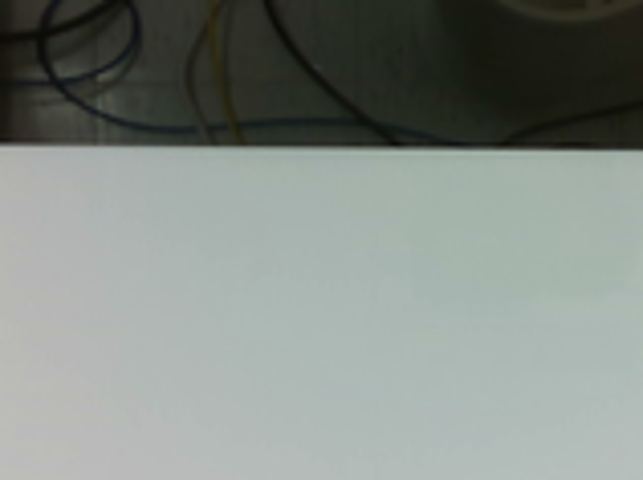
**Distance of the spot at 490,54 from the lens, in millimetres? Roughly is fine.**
Approximately 1183 mm.

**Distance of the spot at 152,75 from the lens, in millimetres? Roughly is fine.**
Approximately 1453 mm.

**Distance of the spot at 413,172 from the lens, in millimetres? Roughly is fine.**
Approximately 447 mm.

